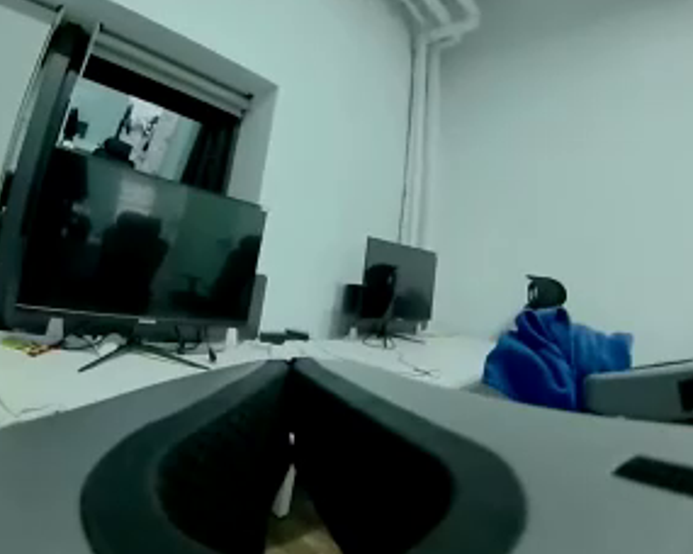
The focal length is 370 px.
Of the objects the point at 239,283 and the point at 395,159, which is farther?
the point at 395,159

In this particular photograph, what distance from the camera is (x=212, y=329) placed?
1.15 metres

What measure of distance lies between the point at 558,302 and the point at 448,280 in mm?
688

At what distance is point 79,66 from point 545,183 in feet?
7.87

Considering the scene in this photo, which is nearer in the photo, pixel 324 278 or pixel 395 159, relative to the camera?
pixel 324 278

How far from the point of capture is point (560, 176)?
6.514 feet

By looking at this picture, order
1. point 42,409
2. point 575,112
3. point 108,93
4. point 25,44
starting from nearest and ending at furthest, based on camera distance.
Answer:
point 42,409 → point 25,44 → point 108,93 → point 575,112

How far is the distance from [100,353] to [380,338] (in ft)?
4.14

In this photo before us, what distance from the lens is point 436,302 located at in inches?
95.81

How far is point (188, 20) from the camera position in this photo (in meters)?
0.97

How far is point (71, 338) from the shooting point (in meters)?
0.81

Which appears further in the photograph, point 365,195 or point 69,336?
point 365,195

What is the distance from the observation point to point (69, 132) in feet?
3.21

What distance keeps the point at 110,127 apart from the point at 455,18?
226.9 centimetres

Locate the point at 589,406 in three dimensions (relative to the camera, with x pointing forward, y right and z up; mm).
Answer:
(240, 167, -95)

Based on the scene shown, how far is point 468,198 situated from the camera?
7.589 feet

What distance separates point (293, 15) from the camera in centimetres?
134.1

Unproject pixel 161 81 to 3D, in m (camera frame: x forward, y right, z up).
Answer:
(1.129, -0.691, 0.720)

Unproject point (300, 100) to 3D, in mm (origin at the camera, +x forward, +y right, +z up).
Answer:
(1435, -186, 751)

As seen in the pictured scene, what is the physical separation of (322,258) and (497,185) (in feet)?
4.19

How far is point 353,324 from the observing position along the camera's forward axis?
1672mm

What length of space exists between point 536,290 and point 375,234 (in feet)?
2.89

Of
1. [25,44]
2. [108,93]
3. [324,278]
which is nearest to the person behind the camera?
[25,44]
